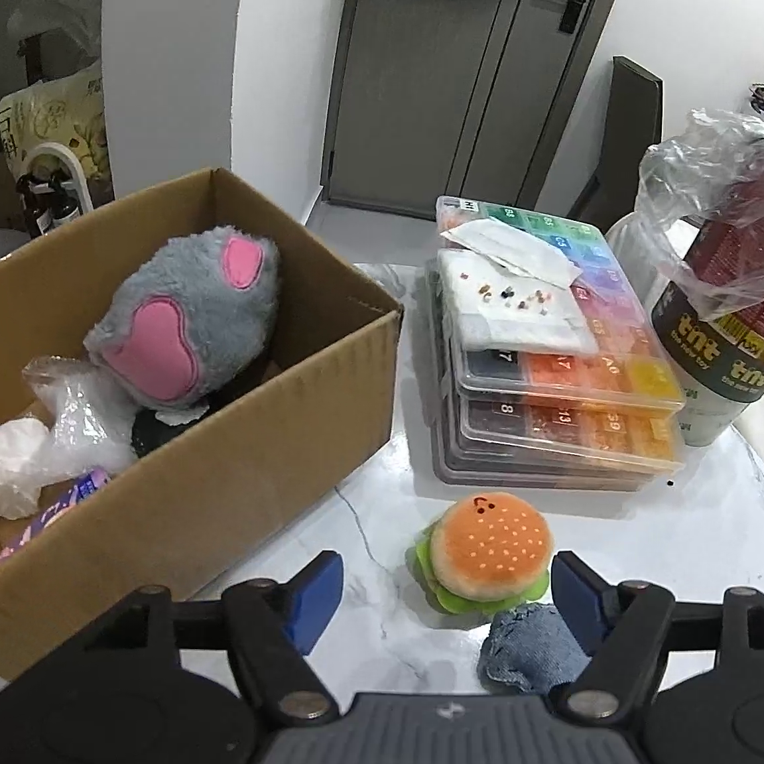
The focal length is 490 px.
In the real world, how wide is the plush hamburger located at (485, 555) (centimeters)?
roughly 5.9 centimeters
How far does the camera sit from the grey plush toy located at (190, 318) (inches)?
Around 6.8 inches.
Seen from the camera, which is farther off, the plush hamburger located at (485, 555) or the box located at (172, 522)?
The plush hamburger, it's more distant.
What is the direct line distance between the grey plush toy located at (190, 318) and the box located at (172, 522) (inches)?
I get 3.4 inches.
